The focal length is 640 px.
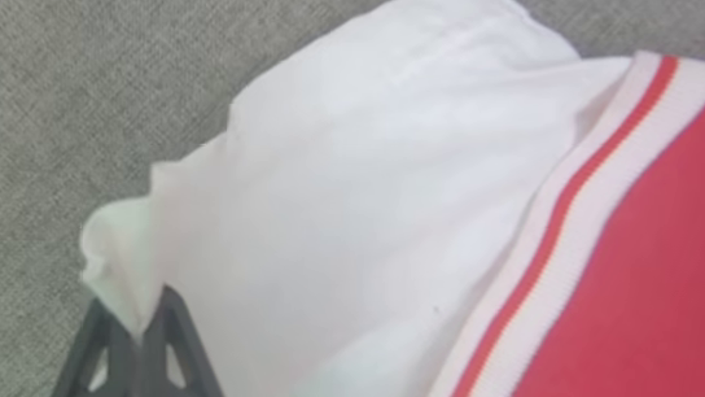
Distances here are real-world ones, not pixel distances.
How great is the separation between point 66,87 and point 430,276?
0.098 metres

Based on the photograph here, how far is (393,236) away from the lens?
15.9 centimetres

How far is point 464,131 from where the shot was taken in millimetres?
166

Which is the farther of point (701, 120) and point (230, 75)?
point (701, 120)

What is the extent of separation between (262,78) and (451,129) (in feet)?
0.154

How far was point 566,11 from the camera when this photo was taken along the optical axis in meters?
0.174

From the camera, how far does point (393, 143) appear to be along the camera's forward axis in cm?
16.1

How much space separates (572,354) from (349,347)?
5.6 centimetres

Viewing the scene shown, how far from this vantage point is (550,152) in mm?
172

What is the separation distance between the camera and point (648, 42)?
0.583 feet

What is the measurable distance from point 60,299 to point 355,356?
0.233 feet

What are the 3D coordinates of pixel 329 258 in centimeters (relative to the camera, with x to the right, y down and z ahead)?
(-0.5, 1.4, 15.4)

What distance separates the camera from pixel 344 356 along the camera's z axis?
0.498 feet

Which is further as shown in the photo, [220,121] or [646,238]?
[646,238]

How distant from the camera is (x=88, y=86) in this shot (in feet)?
0.469

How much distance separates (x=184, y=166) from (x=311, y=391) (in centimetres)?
6.1

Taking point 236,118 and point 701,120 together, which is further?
point 701,120

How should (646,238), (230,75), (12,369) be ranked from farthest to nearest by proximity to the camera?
(646,238)
(230,75)
(12,369)

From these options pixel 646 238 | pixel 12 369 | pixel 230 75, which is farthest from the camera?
pixel 646 238

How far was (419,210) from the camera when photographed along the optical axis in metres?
0.161

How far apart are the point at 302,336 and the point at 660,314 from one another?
8.8cm

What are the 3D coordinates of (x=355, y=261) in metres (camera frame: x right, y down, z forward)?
(0.001, 0.015, 0.156)

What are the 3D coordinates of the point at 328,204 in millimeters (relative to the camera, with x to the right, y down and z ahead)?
(-6, 1, 155)
